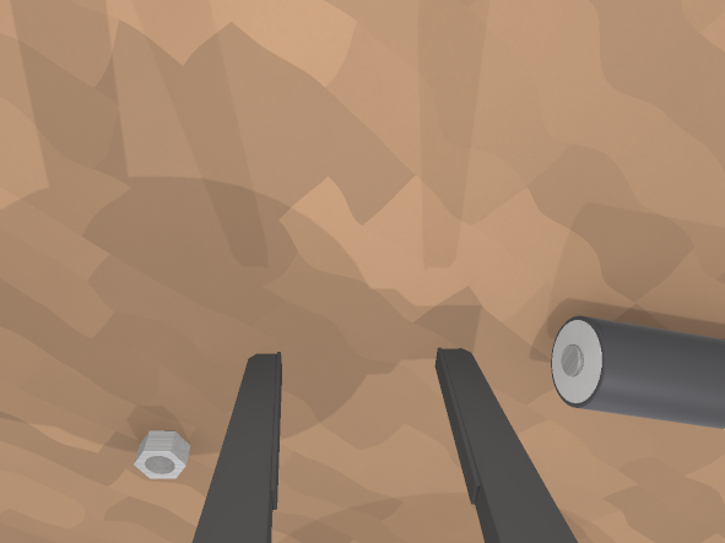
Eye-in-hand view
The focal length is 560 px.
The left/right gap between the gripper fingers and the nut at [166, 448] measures 5.1cm to the left.
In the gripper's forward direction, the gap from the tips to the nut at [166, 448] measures 0.7cm.
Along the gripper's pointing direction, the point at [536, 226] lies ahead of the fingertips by 1.2cm.
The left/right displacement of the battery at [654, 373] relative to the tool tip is 6.3cm to the right.
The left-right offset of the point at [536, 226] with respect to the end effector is 3.8cm to the right.
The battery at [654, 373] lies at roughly 12.1cm from the camera.
